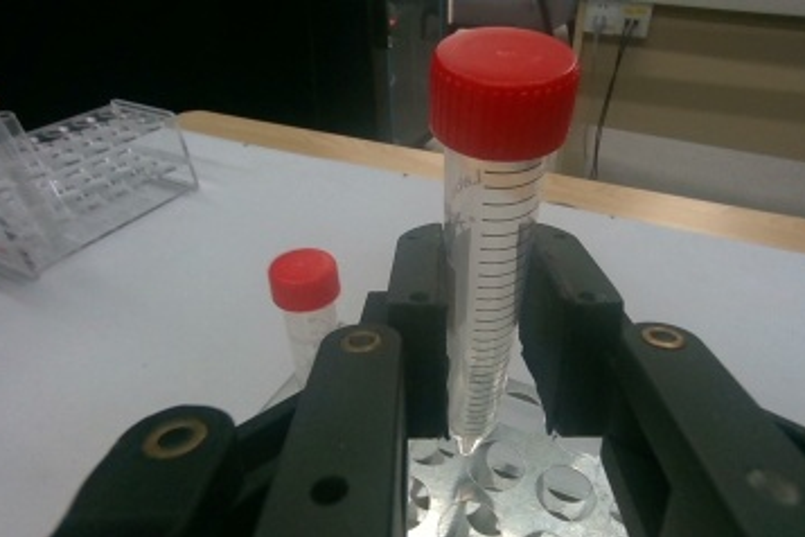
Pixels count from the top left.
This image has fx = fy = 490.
Query: How wide is the red cap @ (x=303, y=274) from the gripper's point of view?
Result: 0.020 m
Query: Tell me the distance from the viewpoint to the red cap @ (x=303, y=274).
[a] 0.218 m [b] 0.147 m
Result: [b] 0.147 m
